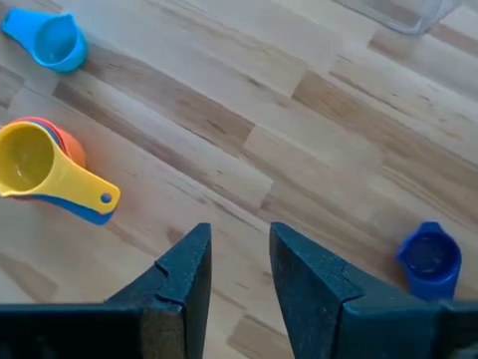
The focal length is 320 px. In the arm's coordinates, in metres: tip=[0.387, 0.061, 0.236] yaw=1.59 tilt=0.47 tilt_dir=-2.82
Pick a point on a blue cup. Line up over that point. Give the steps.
Blue cup: pixel (429, 254)
Going straight down, the gripper lands at: (257, 217)
Gap right in the picture: about 0.168 m
Gap up in the picture: about -0.037 m
Picture right, in the arm's axes = (cos(yaw), sin(yaw)) = (cos(1.59), sin(1.59)) = (-0.019, 1.000)
Picture up, in the arm's axes = (-sin(yaw), cos(yaw)) = (-1.000, -0.019)
Move = gap right * picture right + gap up * picture up = 0.168 * (-0.019, 1.000) + (-0.037) * (-1.000, -0.019) = (0.034, 0.169) m
Goal = tip + move = (0.387, 0.061) + (0.034, 0.169) = (0.421, 0.230) m
Length of the move = sqrt(0.034^2 + 0.169^2) = 0.172 m
Lined up to begin with (within 0.02 m)? 0.172 >= 0.02, so no
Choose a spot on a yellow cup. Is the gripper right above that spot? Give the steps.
Yellow cup: pixel (31, 170)
Going straight down, the gripper lands at: (257, 217)
Gap right in the picture: about -0.239 m
Gap up in the picture: about 0.051 m
Picture right, in the arm's axes = (cos(yaw), sin(yaw)) = (cos(1.59), sin(1.59)) = (-0.019, 1.000)
Picture up, in the arm's axes = (-sin(yaw), cos(yaw)) = (-1.000, -0.019)
Move = gap right * picture right + gap up * picture up = -0.239 * (-0.019, 1.000) + 0.051 * (-1.000, -0.019) = (-0.046, -0.240) m
Goal = tip + move = (0.387, 0.061) + (-0.046, -0.240) = (0.341, -0.179) m
Length of the move = sqrt((-0.046)^2 + (-0.240)^2) = 0.244 m
Lined up (within 0.02 m)? 0.244 >= 0.02, so no
